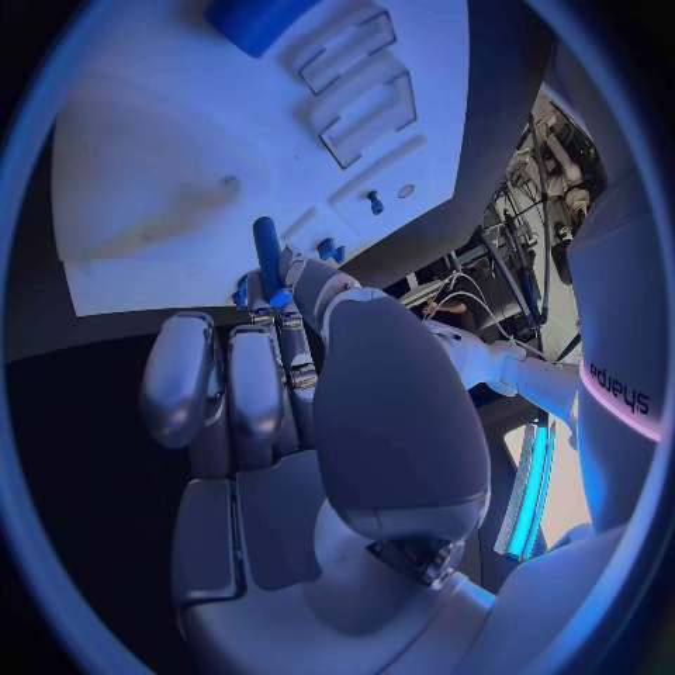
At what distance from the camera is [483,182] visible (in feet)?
0.75

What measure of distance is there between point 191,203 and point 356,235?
8.56 inches

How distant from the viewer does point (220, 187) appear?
0.11 m

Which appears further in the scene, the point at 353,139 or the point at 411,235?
the point at 411,235

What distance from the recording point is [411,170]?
166mm

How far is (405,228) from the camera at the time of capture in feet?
1.03

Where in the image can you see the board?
(169,169)

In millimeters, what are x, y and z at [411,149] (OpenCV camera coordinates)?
(76, -145, 140)

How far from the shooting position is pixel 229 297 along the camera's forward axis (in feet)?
0.91

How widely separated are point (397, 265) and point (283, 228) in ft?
1.30

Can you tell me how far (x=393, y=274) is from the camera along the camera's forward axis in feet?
1.90

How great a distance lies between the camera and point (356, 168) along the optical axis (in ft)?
0.50

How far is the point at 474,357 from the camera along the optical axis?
0.32 m

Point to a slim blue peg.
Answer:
(266, 253)

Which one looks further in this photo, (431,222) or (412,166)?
(431,222)

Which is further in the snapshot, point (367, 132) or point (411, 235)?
point (411, 235)

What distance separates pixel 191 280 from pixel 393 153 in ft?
0.82

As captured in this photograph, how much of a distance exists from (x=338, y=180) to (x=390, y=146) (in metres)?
0.06

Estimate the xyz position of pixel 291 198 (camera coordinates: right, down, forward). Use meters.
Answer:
(-0.039, -0.105, 0.160)
